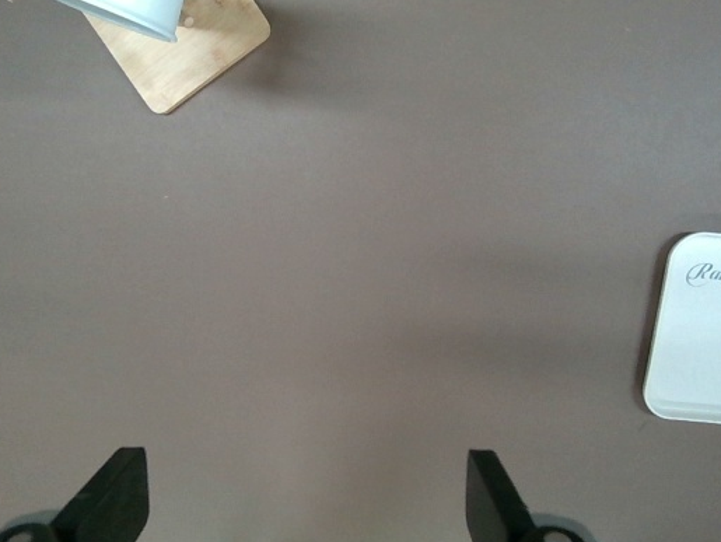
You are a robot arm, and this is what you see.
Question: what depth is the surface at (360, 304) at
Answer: 24.9 inches

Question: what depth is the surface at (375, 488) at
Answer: 26.5 inches

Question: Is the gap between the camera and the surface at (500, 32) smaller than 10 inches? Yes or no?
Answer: No

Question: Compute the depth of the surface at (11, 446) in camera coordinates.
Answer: 26.4 inches

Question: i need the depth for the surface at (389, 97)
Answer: 23.4 inches

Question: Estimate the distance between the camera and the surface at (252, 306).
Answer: 25.0 inches

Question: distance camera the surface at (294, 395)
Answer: 25.7 inches

